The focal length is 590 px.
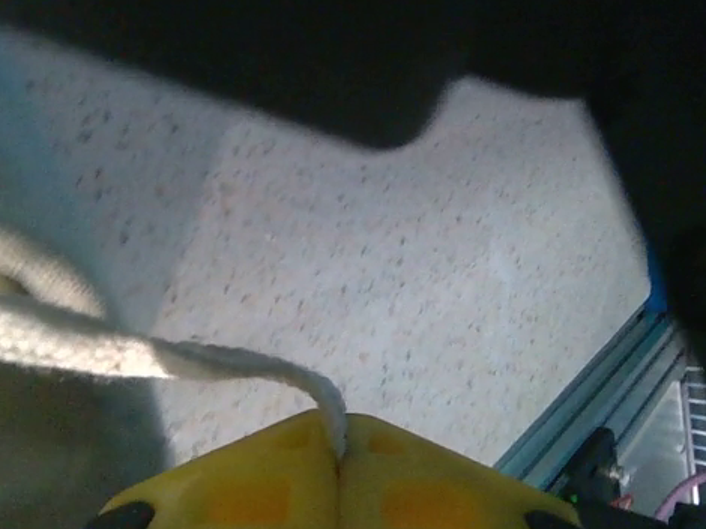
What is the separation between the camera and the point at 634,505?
0.56 meters

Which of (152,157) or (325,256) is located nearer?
(152,157)

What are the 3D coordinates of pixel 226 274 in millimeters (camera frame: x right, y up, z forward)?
(-48, -3, 219)

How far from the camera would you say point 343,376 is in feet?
0.87

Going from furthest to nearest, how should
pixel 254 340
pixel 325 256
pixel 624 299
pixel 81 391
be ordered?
1. pixel 624 299
2. pixel 325 256
3. pixel 254 340
4. pixel 81 391

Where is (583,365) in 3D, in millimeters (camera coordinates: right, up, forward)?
(176, -77, 457)

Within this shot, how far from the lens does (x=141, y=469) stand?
0.644 ft

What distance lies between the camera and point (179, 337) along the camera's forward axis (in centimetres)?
20.6

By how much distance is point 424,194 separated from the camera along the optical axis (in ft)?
1.01

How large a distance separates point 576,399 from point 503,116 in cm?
22.3

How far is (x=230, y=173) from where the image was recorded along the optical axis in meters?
0.22

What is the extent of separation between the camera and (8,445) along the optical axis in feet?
0.54

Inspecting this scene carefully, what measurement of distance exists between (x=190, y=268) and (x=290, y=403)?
0.07m

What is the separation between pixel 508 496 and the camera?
0.222 ft

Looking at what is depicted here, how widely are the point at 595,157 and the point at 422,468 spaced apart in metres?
0.45

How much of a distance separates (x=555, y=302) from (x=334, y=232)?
22.3cm

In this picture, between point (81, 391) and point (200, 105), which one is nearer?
point (81, 391)
